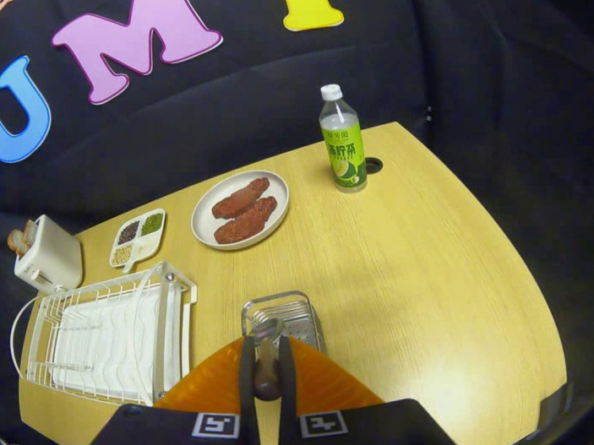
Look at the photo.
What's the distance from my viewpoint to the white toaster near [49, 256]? 431 mm
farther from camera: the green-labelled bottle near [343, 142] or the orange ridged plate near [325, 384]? The green-labelled bottle
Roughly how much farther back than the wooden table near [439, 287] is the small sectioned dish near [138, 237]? 226 mm
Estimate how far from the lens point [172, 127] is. 598 mm
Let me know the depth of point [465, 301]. 296 mm
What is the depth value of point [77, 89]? 434 mm
